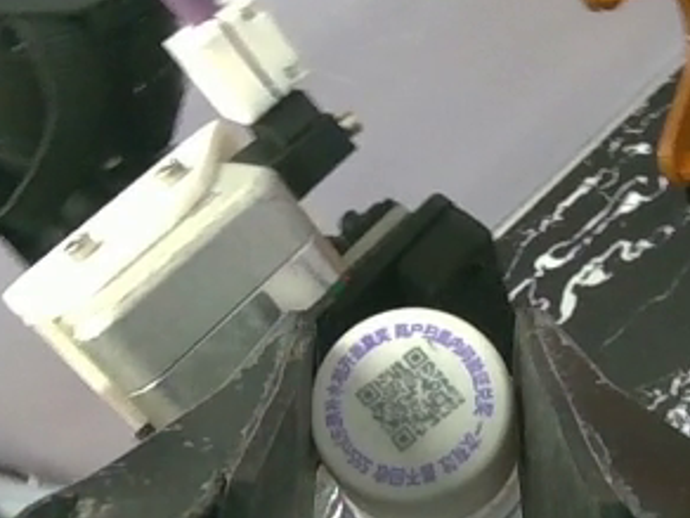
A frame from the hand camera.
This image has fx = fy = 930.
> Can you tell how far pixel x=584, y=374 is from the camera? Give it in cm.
11.2
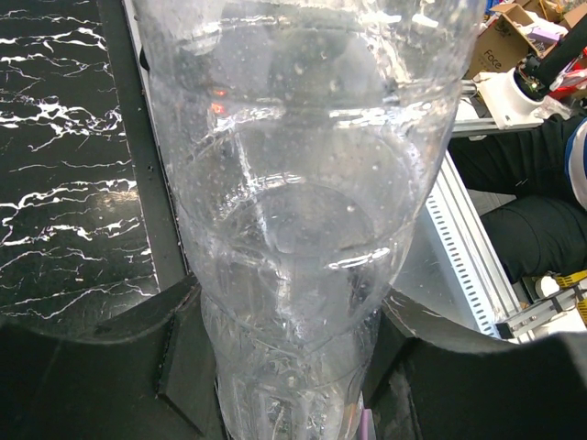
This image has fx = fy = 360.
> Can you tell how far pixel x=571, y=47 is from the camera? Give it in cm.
73.5
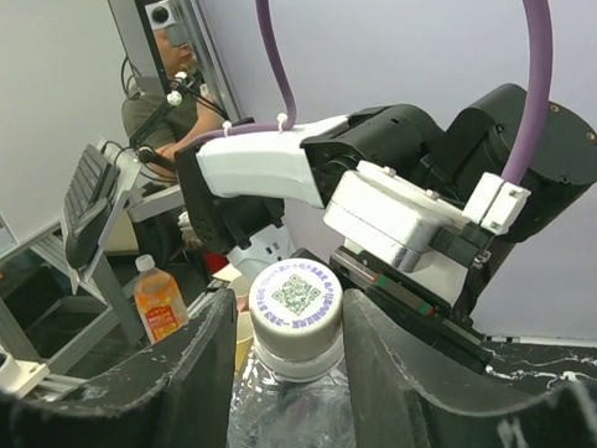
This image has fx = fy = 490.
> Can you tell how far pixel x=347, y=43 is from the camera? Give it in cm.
68.0
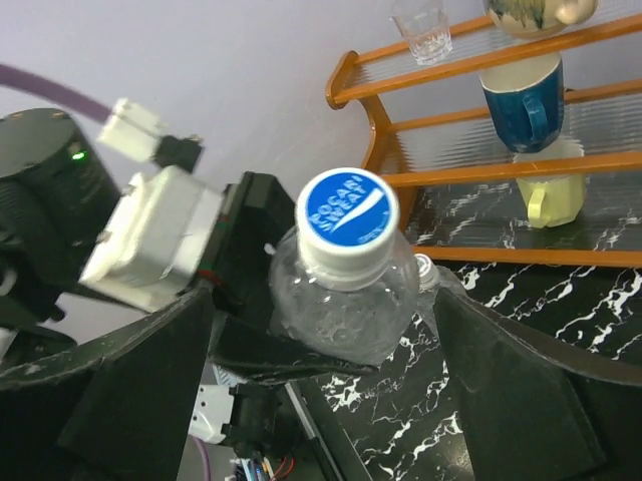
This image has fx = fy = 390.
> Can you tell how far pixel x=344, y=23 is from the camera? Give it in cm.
62.7
